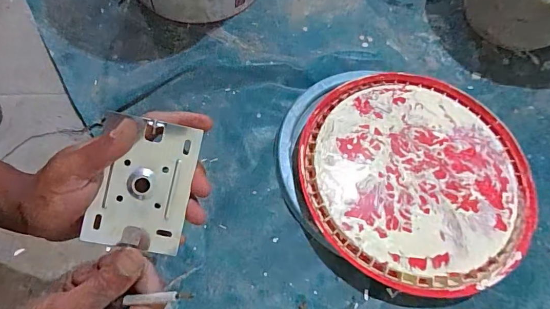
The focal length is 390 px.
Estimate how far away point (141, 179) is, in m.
0.31
